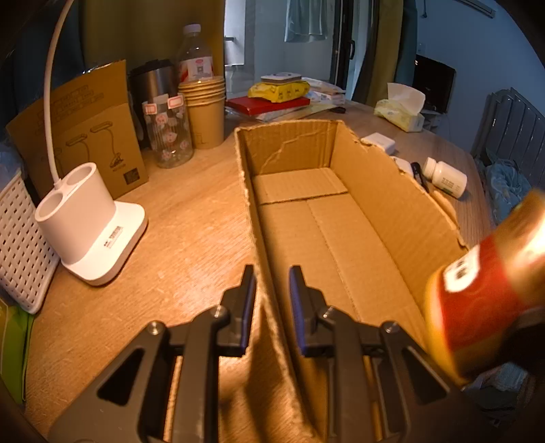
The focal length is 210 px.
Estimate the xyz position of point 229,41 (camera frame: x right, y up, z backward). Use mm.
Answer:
(-456, 1948, -1637)

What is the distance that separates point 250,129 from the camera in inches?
8.23

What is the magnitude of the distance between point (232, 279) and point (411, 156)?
382 millimetres

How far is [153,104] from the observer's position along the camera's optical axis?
206mm

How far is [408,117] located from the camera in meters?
0.388

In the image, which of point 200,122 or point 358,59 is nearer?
point 200,122

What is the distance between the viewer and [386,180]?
161 millimetres

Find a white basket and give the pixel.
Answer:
(20, 245)

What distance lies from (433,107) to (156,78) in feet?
5.723

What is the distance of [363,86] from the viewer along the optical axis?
0.921 meters

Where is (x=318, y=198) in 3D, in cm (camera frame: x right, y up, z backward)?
(5.2, 2.3, -21.9)

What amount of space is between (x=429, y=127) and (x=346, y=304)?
1763 millimetres

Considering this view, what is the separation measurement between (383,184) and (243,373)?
18.5 cm

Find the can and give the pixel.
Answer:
(477, 290)

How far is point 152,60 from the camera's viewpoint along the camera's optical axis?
0.827 ft

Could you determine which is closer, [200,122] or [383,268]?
[383,268]

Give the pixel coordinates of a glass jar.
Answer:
(170, 136)

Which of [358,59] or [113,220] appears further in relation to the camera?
[358,59]

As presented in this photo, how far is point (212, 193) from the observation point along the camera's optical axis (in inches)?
9.17

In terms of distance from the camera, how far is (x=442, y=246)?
107 millimetres
